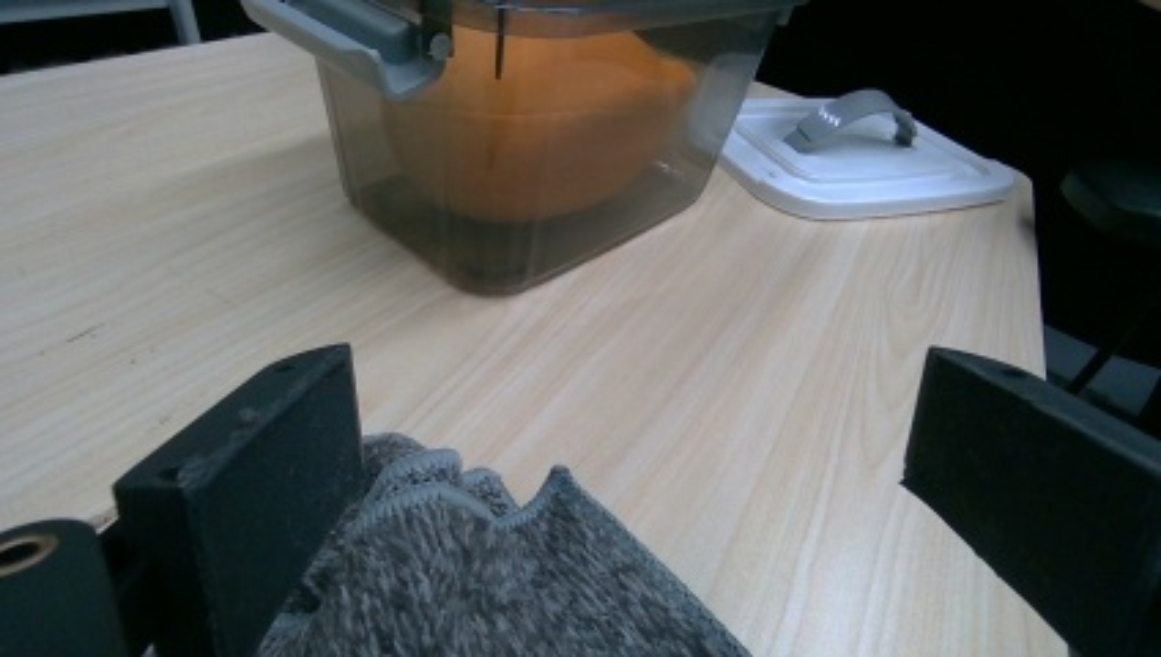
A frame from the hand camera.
Measured from the camera, the orange plush at 518,146 is 23 centimeters away.
Measured end to end, the orange plush at 518,146 is approximately 14 centimeters.
Between the grey knit cloth at 453,573 and the orange plush at 518,146, the distance is 16 centimeters.
